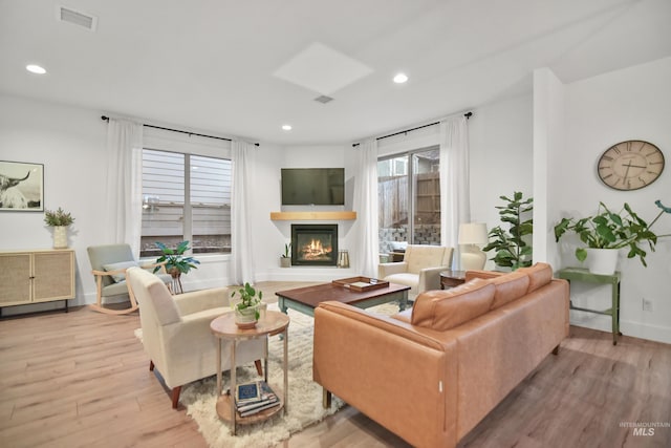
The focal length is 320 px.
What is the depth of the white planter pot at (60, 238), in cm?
417.6
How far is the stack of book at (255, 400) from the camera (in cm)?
193.5
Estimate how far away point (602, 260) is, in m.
3.105
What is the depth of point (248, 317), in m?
1.869
